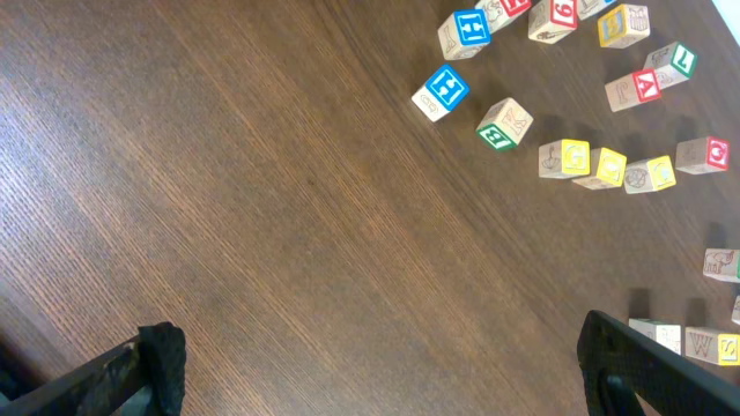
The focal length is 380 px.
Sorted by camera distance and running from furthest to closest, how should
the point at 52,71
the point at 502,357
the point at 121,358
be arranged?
the point at 502,357
the point at 52,71
the point at 121,358

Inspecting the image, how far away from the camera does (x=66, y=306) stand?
9.92 inches

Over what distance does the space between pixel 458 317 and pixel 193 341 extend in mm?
213

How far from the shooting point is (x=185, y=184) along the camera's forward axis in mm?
277

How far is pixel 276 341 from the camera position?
287 millimetres

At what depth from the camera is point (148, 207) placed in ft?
0.88

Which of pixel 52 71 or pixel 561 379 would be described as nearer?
pixel 52 71

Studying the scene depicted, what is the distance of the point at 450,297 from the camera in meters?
0.33

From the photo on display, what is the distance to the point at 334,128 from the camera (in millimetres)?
309

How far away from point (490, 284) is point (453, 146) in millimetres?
130

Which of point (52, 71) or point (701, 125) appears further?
point (701, 125)

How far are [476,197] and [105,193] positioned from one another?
29.4cm

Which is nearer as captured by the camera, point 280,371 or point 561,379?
point 280,371

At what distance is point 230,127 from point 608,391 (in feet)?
0.92

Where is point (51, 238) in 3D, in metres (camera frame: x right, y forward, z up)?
(-0.217, 0.252, -0.020)

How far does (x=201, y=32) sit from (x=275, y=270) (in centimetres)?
19.2

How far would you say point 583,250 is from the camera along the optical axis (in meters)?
0.37

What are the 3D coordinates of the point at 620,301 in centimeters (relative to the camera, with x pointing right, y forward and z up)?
(25.3, 37.7, -9.4)

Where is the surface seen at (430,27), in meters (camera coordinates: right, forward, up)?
(0.055, 0.339, 0.165)

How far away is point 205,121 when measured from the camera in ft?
0.93

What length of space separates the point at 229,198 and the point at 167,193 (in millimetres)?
43

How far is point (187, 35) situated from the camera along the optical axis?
0.28 metres

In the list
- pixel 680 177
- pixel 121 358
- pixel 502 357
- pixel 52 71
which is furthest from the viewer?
pixel 680 177
